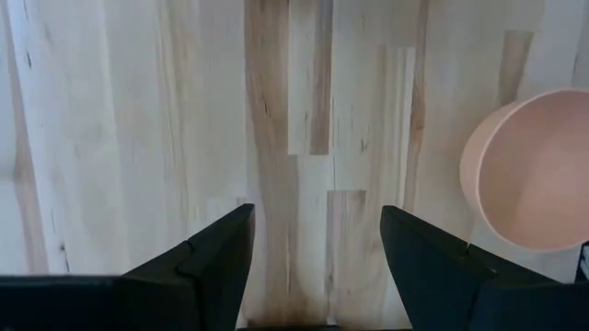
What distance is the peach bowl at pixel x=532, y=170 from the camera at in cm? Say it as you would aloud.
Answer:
Thirty-four centimetres.
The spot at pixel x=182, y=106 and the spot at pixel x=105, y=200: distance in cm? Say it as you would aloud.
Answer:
Thirteen centimetres.
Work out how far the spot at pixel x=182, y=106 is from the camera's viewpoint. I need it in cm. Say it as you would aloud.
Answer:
Thirty-one centimetres.
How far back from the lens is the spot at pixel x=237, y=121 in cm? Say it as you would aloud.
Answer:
Thirty-one centimetres.
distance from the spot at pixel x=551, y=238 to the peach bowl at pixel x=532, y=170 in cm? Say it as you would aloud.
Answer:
Nine centimetres.
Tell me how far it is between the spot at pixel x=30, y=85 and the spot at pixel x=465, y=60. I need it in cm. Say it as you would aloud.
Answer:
Forty-five centimetres.
